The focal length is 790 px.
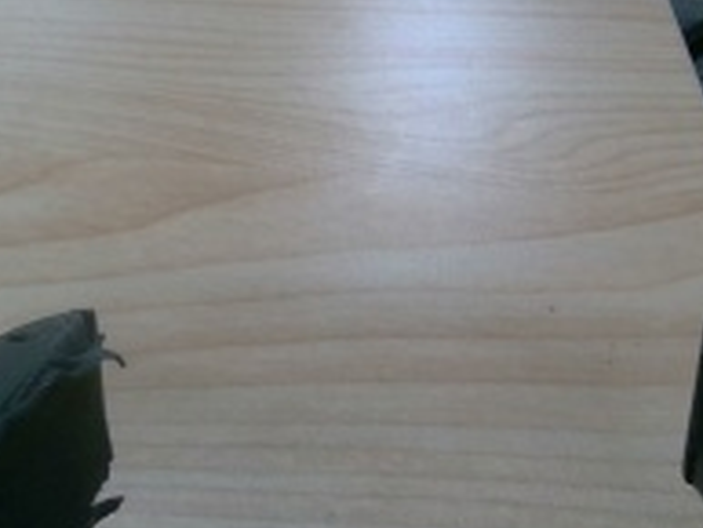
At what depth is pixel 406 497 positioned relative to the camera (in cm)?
12.2

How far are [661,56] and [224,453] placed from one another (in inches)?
6.18

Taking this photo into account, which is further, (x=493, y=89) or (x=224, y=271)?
(x=493, y=89)

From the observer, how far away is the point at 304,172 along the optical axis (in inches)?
6.81

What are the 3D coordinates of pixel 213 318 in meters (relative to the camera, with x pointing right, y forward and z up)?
(-0.025, 0.144, -0.010)

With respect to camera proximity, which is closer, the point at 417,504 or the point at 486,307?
the point at 417,504

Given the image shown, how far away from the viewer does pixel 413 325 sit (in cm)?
14.6

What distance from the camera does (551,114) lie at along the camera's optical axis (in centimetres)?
19.2

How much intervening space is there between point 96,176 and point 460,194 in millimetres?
78

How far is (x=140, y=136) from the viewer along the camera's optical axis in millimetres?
178

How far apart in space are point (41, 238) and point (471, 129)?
98mm

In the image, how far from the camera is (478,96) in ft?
0.639

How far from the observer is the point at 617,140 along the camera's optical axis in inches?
7.34

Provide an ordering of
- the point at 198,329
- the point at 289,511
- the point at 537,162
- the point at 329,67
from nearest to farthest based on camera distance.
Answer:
1. the point at 289,511
2. the point at 198,329
3. the point at 537,162
4. the point at 329,67

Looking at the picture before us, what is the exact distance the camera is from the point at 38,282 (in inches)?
5.82

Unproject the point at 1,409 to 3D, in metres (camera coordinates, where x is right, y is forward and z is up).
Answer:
(-0.032, 0.071, -0.013)

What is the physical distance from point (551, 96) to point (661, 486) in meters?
0.105

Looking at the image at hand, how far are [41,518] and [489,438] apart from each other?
0.076 meters

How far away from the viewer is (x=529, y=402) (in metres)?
0.135

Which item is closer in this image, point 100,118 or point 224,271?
point 224,271

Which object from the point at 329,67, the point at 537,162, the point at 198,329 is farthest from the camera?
the point at 329,67

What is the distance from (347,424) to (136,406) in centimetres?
3.5

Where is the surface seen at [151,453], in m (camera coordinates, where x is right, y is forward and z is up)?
(-0.032, 0.125, -0.031)
